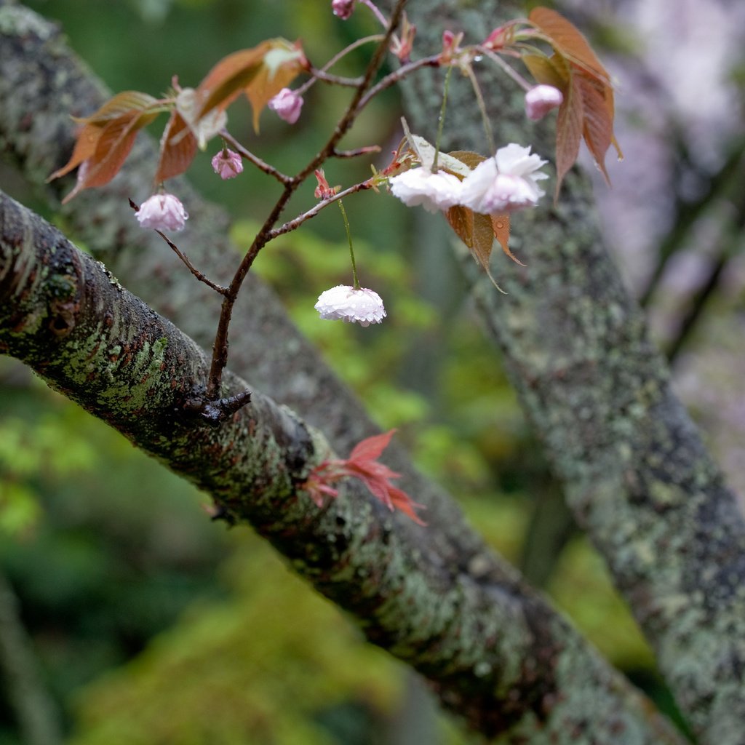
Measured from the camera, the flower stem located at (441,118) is 483 millimetres away.
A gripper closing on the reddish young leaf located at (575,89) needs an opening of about 31 millimetres.
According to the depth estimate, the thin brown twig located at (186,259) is 560 millimetres from the camera.
